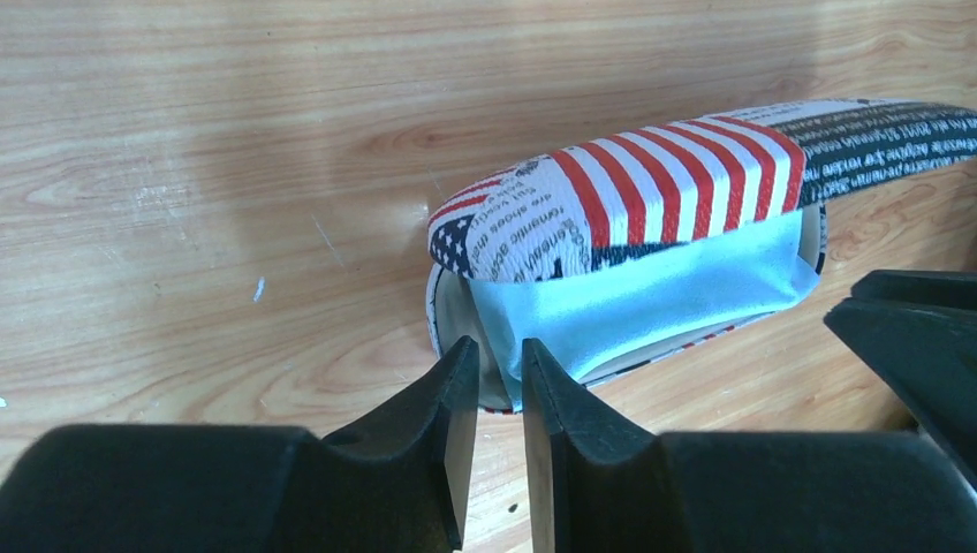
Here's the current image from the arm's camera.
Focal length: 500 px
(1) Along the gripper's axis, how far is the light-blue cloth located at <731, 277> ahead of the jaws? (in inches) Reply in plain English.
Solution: Looks like 1.4 inches.
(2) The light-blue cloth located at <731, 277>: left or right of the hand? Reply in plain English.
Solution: Right for the light-blue cloth located at <731, 277>.
